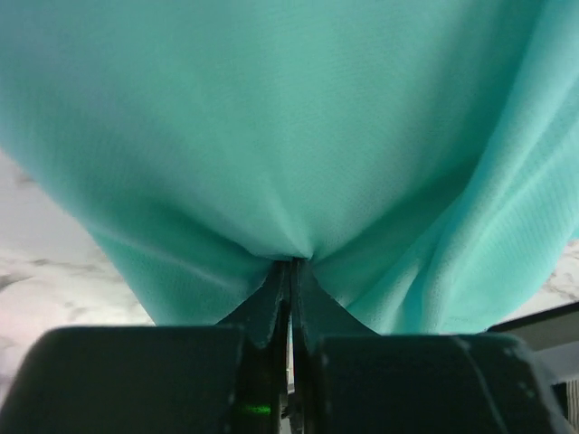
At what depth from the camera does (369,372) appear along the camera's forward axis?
3.1 centimetres

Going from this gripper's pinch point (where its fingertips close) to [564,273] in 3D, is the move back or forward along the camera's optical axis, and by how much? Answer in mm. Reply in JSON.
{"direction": "forward", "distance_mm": 71}

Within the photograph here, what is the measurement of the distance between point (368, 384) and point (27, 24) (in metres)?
0.085

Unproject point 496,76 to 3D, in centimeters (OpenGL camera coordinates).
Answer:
(5.3, 3.8, -9.3)

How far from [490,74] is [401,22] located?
0.104ft

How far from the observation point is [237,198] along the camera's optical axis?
108 millimetres

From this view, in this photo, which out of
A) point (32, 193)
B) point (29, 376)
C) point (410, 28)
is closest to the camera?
point (29, 376)

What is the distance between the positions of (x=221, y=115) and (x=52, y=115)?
3.9 centimetres

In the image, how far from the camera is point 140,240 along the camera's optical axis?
4.45 inches

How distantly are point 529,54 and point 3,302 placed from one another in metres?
0.201

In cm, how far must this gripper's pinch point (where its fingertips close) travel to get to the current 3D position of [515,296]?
10.8

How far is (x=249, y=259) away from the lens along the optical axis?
0.423 feet

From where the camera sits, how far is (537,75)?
0.296 ft

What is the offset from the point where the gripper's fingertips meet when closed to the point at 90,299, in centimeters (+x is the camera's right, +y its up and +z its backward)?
(-8.7, -1.7, -0.4)

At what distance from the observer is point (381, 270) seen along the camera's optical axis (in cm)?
14.0

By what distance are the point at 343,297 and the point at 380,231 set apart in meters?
0.033

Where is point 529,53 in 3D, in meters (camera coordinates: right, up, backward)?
(0.059, 0.041, -0.088)

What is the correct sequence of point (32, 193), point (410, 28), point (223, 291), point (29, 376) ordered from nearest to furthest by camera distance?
point (29, 376) → point (410, 28) → point (32, 193) → point (223, 291)

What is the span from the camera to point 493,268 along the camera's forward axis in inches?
5.93

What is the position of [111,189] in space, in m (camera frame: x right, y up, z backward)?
(-0.052, 0.008, -0.100)

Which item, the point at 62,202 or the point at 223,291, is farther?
the point at 223,291

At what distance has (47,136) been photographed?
86mm

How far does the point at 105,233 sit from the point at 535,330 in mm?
361

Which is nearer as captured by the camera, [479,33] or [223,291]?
[479,33]

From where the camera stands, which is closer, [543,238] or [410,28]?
[410,28]

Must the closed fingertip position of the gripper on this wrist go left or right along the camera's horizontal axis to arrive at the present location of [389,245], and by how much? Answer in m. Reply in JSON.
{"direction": "right", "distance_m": 0.037}

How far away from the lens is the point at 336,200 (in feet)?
0.378
